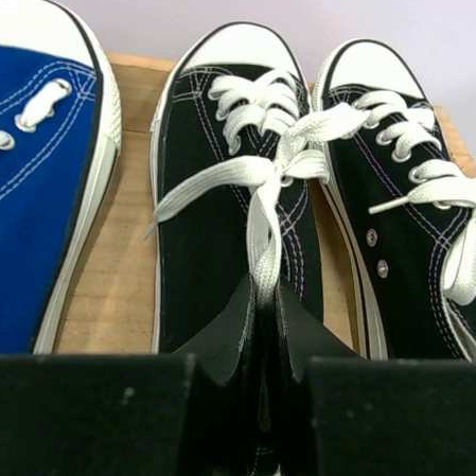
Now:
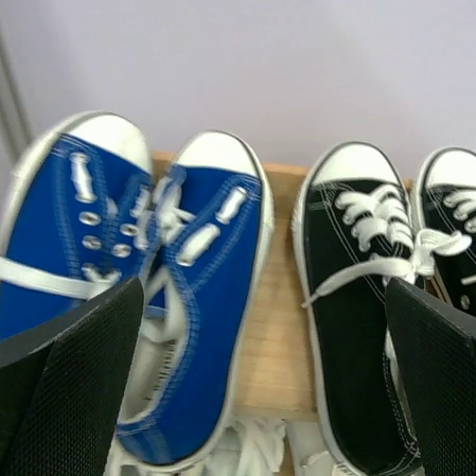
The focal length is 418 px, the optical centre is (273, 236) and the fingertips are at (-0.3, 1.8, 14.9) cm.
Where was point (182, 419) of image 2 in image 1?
out of view
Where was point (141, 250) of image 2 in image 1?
out of view
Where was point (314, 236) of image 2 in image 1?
[173, 136]
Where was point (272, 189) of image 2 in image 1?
[121, 87]
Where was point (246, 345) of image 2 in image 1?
[77, 306]
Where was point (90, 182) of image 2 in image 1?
out of view
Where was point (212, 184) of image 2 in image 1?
[14, 74]
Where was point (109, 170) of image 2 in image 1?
out of view
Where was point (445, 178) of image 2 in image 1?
[355, 78]
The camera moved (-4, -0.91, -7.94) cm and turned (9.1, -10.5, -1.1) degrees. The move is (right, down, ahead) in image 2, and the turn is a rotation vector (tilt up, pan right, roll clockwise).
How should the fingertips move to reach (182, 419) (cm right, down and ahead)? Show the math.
Match in image 1: out of view, so can't triangulate
Depth by eye ≈ 20.4 cm
Right of the camera = (x - centre x) · depth / focal length = (182 - 273) · 20.4 / 418 = -4.4 cm
Down from the camera = (y - centre y) · depth / focal length = (419 - 236) · 20.4 / 418 = 8.9 cm
From the fingertips = (right, down, depth) - fingertips = (-4.4, 8.9, 20.4) - (-0.3, 1.8, 14.9) = (-4.1, 7.1, 5.5) cm
Between the fingers? no
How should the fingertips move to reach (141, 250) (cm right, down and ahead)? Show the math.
Match in image 1: out of view, so can't triangulate
Depth by eye ≈ 26.0 cm
Right of the camera = (x - centre x) · depth / focal length = (141 - 273) · 26.0 / 418 = -8.2 cm
Down from the camera = (y - centre y) · depth / focal length = (250 - 236) · 26.0 / 418 = 0.9 cm
From the fingertips = (right, down, depth) - fingertips = (-8.2, 0.9, 26.0) - (-0.3, 1.8, 14.9) = (-7.9, -0.9, 11.1) cm
Between the fingers? no
